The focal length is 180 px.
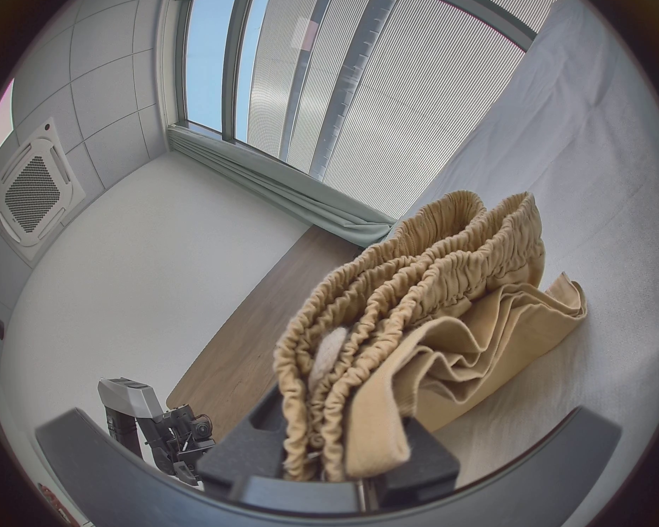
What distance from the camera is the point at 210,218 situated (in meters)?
1.20

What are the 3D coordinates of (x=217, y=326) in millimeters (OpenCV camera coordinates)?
(-598, 335, 848)

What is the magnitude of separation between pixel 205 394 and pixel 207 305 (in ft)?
1.55

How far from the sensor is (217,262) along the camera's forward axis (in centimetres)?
104.4

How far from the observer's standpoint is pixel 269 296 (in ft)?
3.29

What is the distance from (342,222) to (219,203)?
3.244 ft

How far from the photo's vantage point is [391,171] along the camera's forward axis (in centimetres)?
95.6

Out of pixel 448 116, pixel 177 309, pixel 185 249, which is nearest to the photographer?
pixel 448 116

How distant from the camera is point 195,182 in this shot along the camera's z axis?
53.48 inches

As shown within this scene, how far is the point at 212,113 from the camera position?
126.5cm

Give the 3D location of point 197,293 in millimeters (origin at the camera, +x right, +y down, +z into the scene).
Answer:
(-770, 170, 908)

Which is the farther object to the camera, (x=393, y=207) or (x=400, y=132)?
(x=393, y=207)

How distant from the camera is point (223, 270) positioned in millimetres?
1028

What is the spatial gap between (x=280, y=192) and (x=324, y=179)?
1.067 feet

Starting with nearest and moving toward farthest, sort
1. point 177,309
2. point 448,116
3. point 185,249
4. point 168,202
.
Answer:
point 448,116, point 177,309, point 185,249, point 168,202

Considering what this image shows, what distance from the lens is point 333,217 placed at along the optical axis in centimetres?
120.5

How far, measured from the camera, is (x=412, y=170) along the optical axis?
898mm

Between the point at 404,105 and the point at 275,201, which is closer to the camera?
the point at 404,105

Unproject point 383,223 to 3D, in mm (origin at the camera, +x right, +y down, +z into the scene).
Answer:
(349, -259, 1139)

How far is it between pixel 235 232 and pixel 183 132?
1.34 m

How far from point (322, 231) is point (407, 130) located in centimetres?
87.2

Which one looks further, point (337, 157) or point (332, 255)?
point (332, 255)

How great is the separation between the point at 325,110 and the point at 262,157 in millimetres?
565
